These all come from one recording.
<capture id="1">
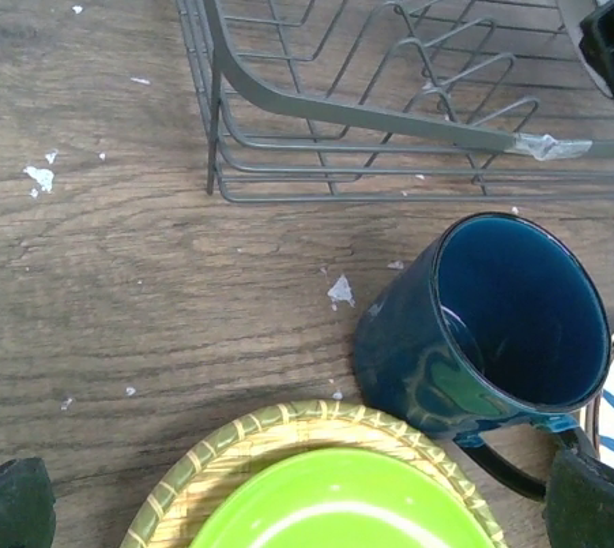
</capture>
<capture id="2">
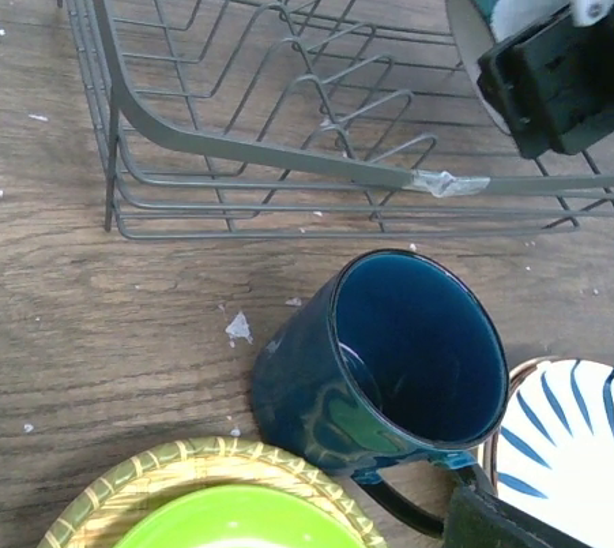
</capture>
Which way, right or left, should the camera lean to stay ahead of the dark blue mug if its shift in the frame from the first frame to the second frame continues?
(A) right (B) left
B
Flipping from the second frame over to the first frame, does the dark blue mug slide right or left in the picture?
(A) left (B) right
B
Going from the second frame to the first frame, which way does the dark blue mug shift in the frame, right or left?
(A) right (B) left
A
